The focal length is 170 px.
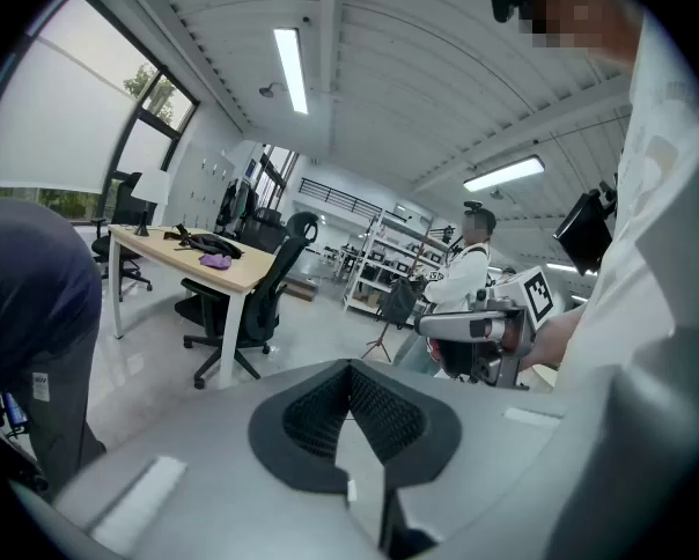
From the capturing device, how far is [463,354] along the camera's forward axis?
0.210m

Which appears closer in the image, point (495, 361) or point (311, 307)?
point (495, 361)

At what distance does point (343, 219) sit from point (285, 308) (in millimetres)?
3155

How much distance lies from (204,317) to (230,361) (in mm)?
261

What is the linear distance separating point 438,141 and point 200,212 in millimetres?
3763

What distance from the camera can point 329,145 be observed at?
8.730 feet

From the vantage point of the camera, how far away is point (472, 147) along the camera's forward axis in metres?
1.636

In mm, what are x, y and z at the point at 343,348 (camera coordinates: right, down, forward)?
(-71, 787, 1925)

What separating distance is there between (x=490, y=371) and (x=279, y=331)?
191.2cm

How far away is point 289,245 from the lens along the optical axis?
764mm

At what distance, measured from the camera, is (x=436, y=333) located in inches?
7.21

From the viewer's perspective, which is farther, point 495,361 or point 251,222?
point 251,222

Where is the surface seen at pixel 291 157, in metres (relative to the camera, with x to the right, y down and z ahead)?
(-1.730, -3.618, 4.368)

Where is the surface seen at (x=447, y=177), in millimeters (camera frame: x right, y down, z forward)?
(1536, -1589, 2279)

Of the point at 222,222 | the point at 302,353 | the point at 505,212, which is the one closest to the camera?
the point at 302,353

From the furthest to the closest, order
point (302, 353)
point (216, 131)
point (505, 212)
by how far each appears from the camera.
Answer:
point (505, 212), point (216, 131), point (302, 353)

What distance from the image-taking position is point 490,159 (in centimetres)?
160.0

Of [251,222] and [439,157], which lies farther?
[439,157]

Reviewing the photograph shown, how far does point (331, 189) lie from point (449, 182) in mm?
3082

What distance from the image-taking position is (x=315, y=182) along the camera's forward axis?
4.432 meters

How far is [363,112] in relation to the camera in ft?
5.938

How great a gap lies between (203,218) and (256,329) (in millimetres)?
2753

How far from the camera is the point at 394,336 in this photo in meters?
2.748
